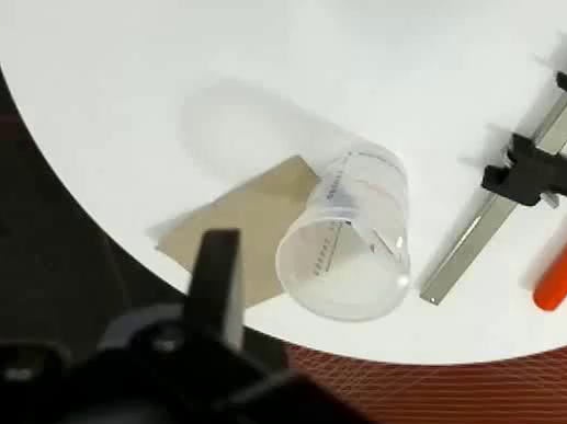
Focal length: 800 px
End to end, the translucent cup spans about one hundred twenty-two millimetres.
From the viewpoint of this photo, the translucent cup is five hundred ninety millimetres away.
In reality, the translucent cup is eighty-five millimetres wide.
